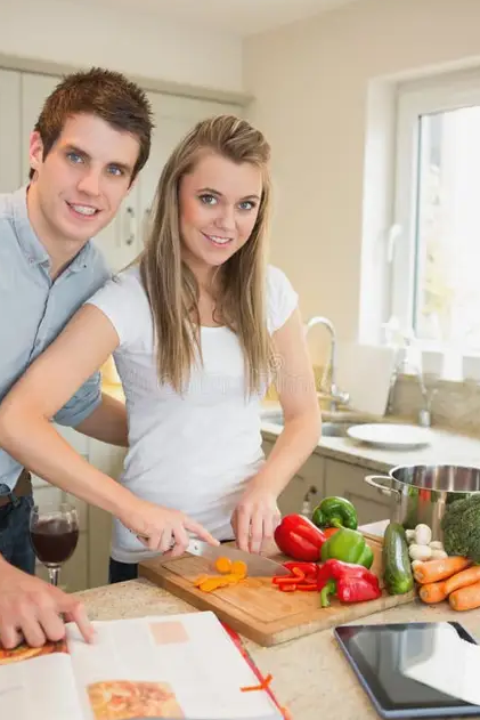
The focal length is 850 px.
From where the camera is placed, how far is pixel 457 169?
10.6 ft

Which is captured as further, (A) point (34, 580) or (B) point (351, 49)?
(B) point (351, 49)

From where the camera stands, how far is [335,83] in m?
3.49

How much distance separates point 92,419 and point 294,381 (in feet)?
1.45

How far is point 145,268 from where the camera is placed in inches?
63.2

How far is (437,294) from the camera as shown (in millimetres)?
3343

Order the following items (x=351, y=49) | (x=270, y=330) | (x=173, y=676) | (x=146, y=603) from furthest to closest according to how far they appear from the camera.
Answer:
(x=351, y=49) → (x=270, y=330) → (x=146, y=603) → (x=173, y=676)

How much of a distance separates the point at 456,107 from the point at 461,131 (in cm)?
9

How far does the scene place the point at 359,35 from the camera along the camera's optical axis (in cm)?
334

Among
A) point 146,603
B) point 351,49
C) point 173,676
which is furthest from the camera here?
point 351,49

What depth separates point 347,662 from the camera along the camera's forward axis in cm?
111

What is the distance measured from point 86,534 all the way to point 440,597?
2.19 metres

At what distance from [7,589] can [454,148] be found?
2654 mm

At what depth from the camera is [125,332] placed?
153 centimetres

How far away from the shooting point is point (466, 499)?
141 cm

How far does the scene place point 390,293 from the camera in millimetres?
3512

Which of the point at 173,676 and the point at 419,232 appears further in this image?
the point at 419,232

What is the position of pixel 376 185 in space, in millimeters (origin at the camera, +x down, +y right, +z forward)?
(-696, 546, 3426)

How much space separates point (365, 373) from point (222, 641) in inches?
90.3

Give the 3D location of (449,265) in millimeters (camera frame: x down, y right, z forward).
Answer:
(-361, 801, 3279)

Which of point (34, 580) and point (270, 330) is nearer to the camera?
point (34, 580)

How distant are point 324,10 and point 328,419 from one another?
164 centimetres

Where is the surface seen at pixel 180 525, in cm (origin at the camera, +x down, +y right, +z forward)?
(26, -9, 133)
